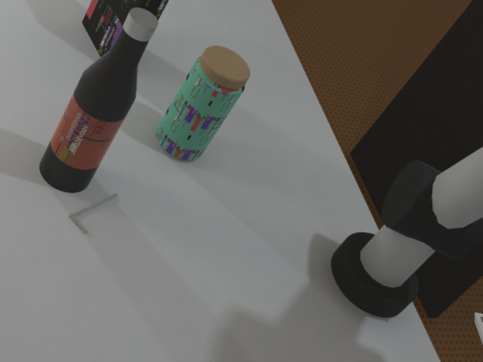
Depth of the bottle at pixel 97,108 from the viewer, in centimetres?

88

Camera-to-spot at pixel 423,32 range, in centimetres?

393

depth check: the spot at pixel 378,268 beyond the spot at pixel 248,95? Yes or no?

No

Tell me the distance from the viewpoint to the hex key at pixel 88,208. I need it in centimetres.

95

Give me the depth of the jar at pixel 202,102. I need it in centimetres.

102

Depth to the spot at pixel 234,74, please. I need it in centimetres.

101

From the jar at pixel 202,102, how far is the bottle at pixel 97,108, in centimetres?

18

